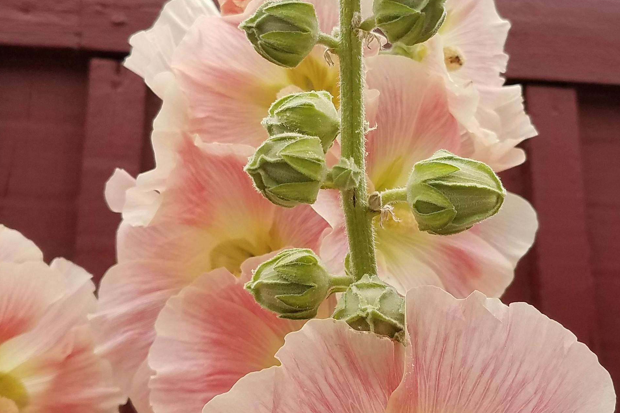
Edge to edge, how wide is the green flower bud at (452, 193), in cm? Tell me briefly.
I'd put it at 1.8 centimeters.
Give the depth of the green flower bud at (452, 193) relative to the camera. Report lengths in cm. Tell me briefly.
I'd estimate 29.2 centimeters.
